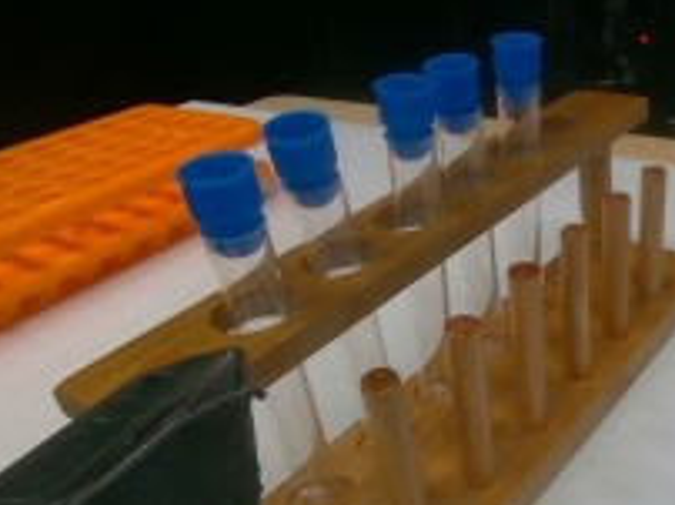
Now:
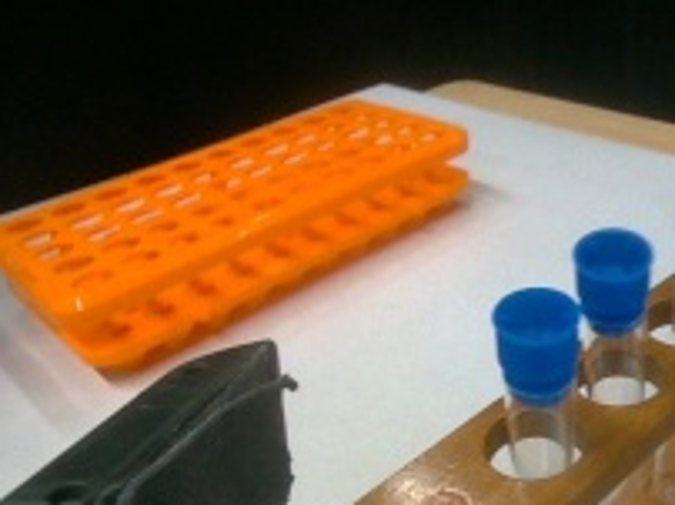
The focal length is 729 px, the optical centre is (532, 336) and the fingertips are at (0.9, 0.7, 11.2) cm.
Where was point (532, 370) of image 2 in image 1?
[214, 215]
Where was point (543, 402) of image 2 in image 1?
[230, 250]
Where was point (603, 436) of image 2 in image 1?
[315, 297]
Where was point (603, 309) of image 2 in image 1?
[294, 177]
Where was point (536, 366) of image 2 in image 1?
[217, 209]
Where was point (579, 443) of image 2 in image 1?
[293, 304]
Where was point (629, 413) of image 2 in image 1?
[342, 279]
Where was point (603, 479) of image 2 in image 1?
[315, 327]
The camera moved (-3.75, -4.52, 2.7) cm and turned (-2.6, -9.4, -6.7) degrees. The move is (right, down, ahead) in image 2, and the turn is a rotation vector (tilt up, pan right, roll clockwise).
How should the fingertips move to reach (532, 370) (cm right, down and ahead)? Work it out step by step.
Match in image 1: (214, 215)
Lens distortion: small
Corrected for the turn = (214, 215) rotated by (2.6, 9.4, 6.7) degrees = (363, 160)
Parallax in y = 160 − 370 = -210 px
Pixels from centre = 160 − 336 = -176 px
Depth = (focal length × move down − pixels from centre × move ahead) ÷ parallax = (729 × (-4.52) − (-176) × 2.7) ÷ (-210) = (-3295.08 − (-475.2)) ÷ (-210) = -2819.88 ÷ (-210) = 13.4 cm
Right of the camera = (x − centre x) × depth ÷ focal length = (532 − 532) × 13.4 ÷ 729 = 0.0 cm
Down from the camera = (y − centre y) × depth ÷ focal length = (370 − 336) × 13.4 ÷ 729 = 0.6 cm
Offset = (right, down, depth) − fingertips = (0.0, 0.6, 13.4) − (0.9, 0.7, 11.2) = (-0.9, -0.1, 2.2) cm
Between the fingers? no
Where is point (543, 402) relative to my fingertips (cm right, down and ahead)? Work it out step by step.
Match in image 1: (230, 250)
Lens distortion: small
Corrected for the turn = (230, 250) rotated by (2.6, 9.4, 6.7) degrees = (374, 195)
Parallax in y = 195 − 402 = -207 px
Pixels from centre = 195 − 336 = -141 px
Depth = (focal length × move down − pixels from centre × move ahead) ÷ parallax = (729 × (-4.52) − (-141) × 2.7) ÷ (-207) = (-3295.08 − (-380.7)) ÷ (-207) = -2914.38 ÷ (-207) = 14.1 cm
Right of the camera = (x − centre x) × depth ÷ focal length = (543 − 532) × 14.1 ÷ 729 = 0.2 cm
Down from the camera = (y − centre y) × depth ÷ focal length = (402 − 336) × 14.1 ÷ 729 = 1.3 cm
Offset = (right, down, depth) − fingertips = (0.2, 1.3, 14.1) − (0.9, 0.7, 11.2) = (-0.7, 0.6, 2.9) cm
Between the fingers? no
